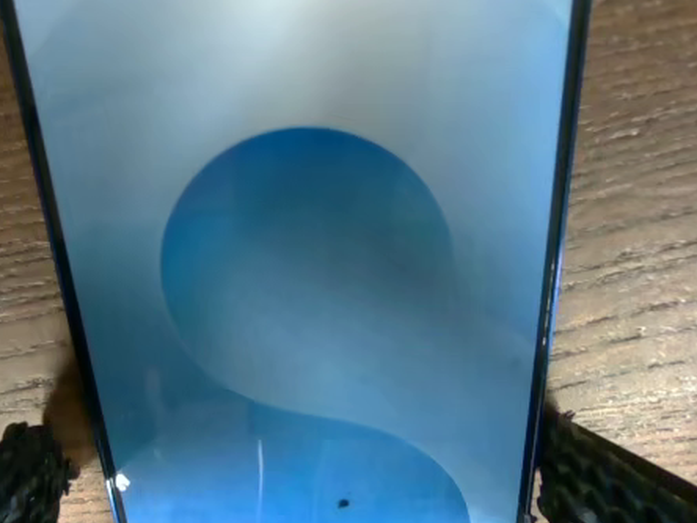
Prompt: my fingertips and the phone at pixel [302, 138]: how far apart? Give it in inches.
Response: 2.2

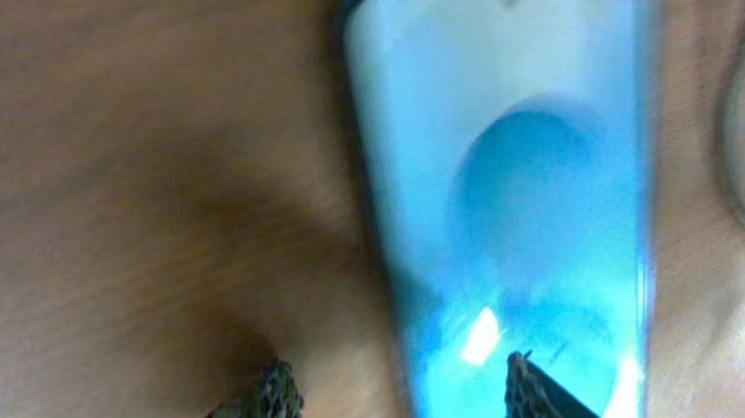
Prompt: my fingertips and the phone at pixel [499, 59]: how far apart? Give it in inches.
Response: 2.7

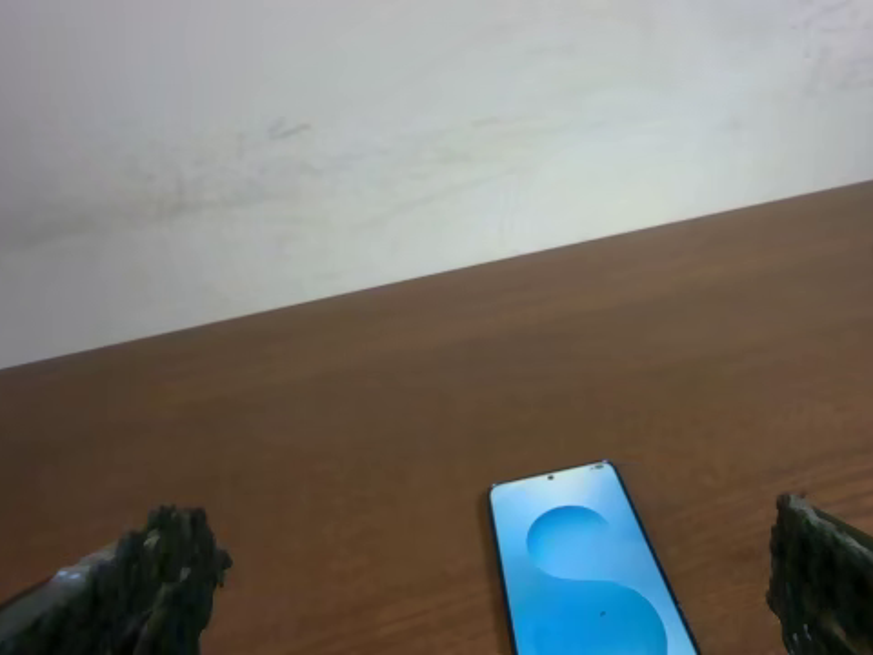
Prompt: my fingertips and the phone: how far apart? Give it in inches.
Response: 7.8

